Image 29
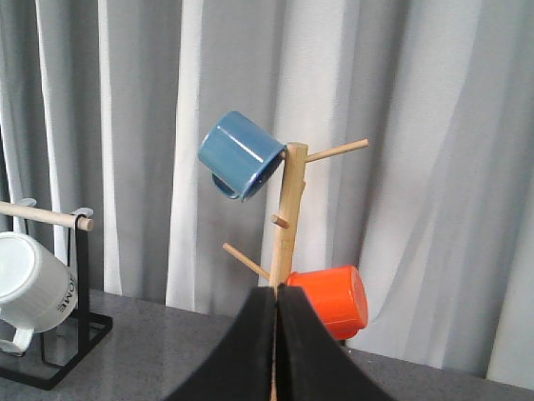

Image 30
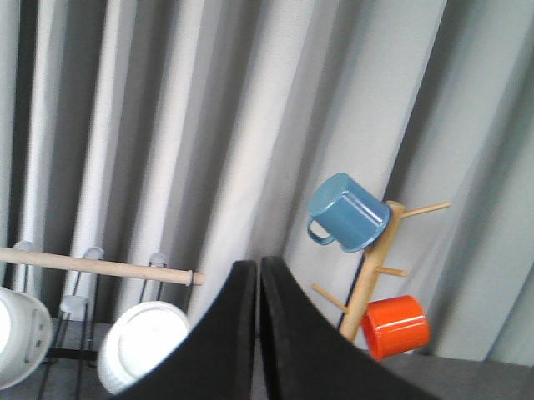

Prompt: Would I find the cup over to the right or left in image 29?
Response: left

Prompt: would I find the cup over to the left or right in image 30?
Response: right

